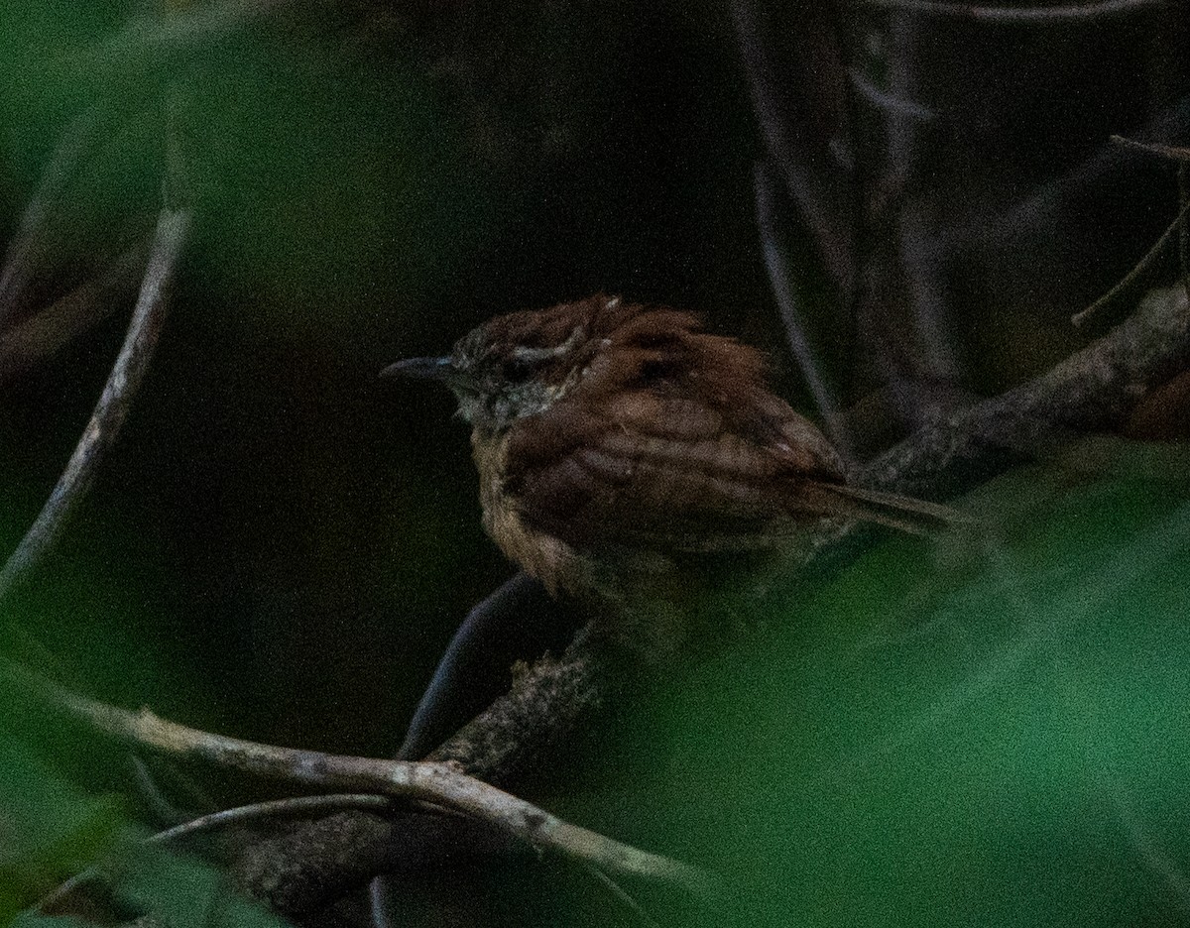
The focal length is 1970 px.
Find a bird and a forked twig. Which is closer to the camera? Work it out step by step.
Bird: at (644, 460), depth ≈ 42.4 cm
Forked twig: at (376, 781), depth ≈ 38.4 cm
Compare the depths: 38.4 < 42.4
Closer: forked twig
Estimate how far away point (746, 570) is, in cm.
41.5
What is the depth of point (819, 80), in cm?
41.6
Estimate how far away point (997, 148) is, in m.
0.408
